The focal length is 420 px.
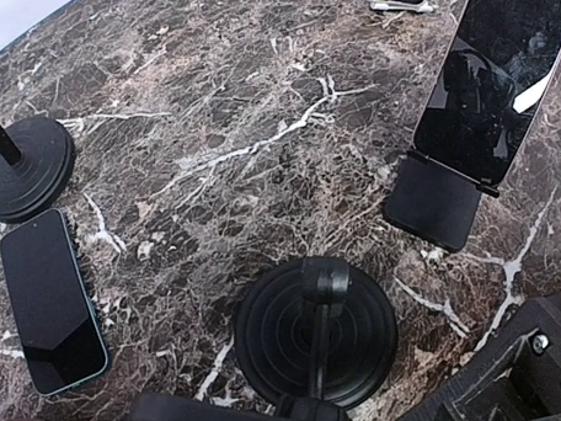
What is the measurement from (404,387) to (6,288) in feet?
1.08

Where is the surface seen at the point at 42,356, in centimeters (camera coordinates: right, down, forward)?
(-18.3, 11.1, 27.5)

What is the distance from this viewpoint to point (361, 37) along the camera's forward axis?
0.41 m

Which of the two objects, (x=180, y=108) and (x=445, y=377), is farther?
(x=180, y=108)

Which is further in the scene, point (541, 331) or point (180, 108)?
point (180, 108)

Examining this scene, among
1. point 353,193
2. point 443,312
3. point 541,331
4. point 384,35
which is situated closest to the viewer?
point 541,331

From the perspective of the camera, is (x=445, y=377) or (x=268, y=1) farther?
(x=268, y=1)

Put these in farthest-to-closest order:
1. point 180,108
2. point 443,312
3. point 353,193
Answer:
point 180,108
point 353,193
point 443,312

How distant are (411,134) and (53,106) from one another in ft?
1.17

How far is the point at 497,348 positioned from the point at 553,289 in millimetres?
216

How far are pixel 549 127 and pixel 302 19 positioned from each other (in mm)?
285

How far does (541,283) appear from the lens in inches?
11.57

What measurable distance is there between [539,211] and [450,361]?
0.16 m

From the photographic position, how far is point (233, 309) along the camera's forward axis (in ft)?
0.97

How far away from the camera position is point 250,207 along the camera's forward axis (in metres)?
0.33

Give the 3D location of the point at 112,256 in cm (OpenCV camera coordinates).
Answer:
(-13.3, 3.7, 31.6)

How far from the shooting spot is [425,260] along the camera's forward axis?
307 mm

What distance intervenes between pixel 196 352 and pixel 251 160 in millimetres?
161

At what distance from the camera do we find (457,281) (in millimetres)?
299

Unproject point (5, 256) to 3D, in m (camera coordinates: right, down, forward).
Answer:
(-0.237, 0.040, 0.309)

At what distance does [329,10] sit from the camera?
43.3 centimetres

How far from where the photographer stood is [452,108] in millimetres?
254

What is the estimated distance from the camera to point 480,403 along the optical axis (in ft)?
0.47
